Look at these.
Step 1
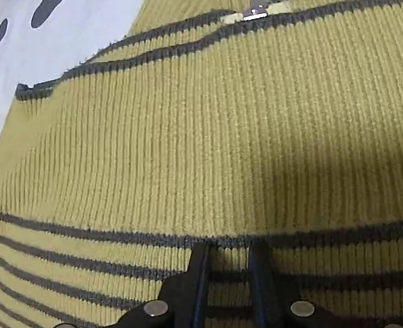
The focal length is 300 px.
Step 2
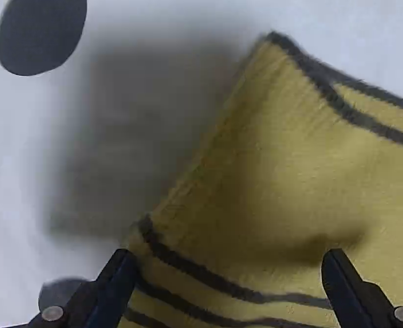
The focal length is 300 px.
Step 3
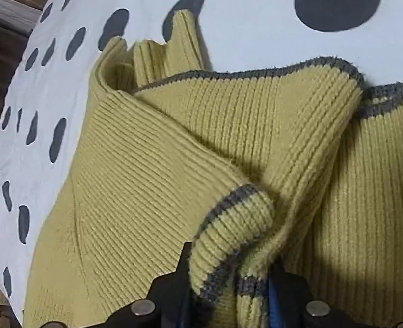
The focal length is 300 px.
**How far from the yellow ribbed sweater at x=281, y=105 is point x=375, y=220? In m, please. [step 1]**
approximately 0.06 m

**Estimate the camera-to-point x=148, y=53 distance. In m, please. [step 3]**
approximately 0.22 m

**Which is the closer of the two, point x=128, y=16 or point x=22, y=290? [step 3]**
point x=128, y=16

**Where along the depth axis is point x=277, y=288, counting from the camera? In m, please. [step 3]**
approximately 0.08 m

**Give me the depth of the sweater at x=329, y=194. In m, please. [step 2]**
approximately 0.14 m

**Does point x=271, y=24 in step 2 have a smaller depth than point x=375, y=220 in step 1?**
no

